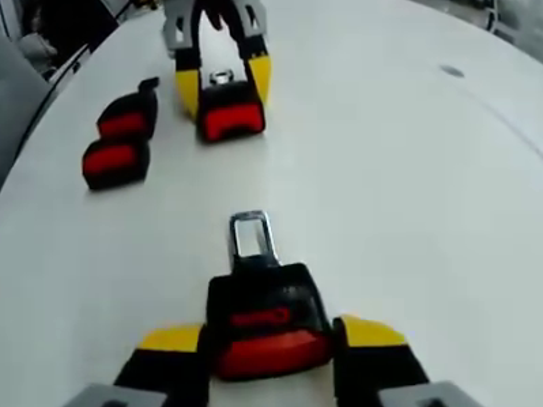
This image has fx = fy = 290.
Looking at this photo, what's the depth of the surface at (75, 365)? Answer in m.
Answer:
About 0.110 metres.
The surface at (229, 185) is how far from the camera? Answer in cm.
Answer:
About 19.3 centimetres.
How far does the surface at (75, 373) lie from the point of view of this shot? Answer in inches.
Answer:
About 4.2 inches.
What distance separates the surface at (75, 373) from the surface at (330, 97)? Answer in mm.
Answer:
About 304 millimetres.
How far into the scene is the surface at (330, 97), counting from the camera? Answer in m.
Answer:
About 0.271 metres.
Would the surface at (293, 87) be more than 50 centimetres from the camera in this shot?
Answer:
No.
